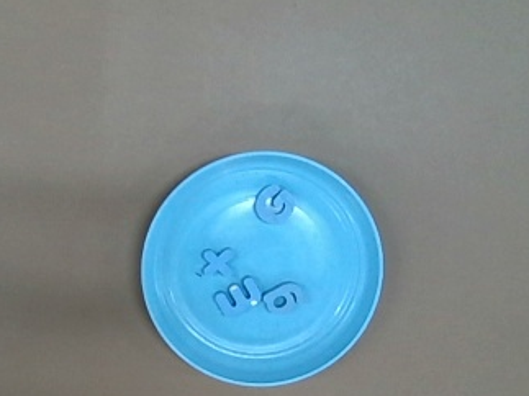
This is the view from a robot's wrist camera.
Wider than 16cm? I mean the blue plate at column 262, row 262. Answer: yep
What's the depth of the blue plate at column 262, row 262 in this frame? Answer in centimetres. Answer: 54.0cm
